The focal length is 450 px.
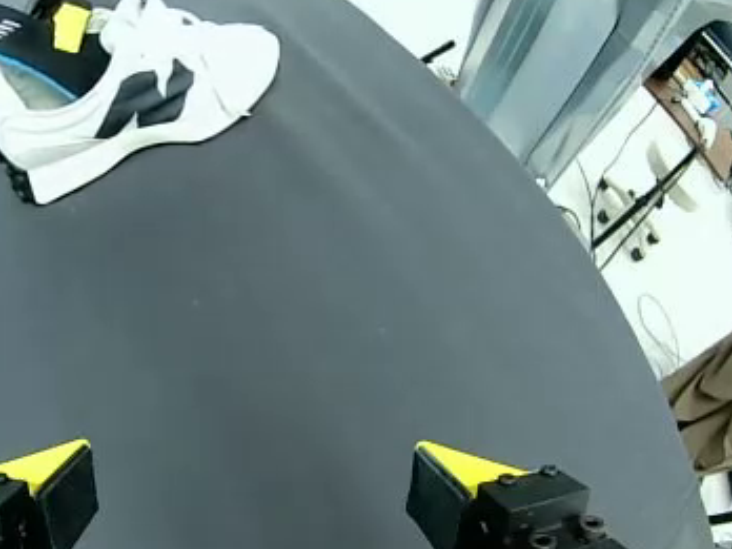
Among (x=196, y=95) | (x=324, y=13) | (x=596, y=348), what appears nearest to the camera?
(x=196, y=95)

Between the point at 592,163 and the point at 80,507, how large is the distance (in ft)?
7.288

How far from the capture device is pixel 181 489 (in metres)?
0.244

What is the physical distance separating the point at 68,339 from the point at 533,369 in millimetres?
373

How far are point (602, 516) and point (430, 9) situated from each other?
251.4 centimetres

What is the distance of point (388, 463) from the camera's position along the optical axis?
29.3cm

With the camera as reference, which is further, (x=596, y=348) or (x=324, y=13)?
(x=324, y=13)

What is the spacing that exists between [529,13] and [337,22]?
0.341 meters

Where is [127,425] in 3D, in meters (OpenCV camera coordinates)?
(-0.153, 0.102, 0.250)

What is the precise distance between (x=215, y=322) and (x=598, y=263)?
5.317ft

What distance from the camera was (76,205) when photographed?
1.014ft

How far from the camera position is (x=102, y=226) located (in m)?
0.308

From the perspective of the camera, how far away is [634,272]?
1634 mm

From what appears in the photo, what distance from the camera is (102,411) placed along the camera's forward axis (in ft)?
0.815

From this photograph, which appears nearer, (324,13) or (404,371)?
(404,371)

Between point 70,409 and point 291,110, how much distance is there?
0.338 meters

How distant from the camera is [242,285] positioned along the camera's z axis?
32.1cm

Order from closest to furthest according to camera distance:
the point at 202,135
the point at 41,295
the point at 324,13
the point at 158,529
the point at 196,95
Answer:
the point at 158,529
the point at 41,295
the point at 196,95
the point at 202,135
the point at 324,13

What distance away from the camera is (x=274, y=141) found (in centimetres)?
39.5

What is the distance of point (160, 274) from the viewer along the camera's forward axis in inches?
12.04

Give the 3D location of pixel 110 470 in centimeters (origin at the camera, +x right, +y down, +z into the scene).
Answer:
(-15.9, 13.0, 23.3)

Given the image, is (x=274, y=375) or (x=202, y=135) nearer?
(x=274, y=375)

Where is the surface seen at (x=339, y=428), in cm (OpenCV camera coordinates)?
(-1.5, 10.6, 29.5)
